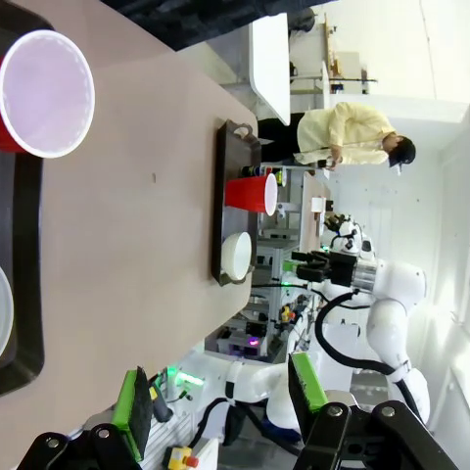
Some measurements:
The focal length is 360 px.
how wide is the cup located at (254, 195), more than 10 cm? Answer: no
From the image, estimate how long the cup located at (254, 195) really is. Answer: 12.7 cm
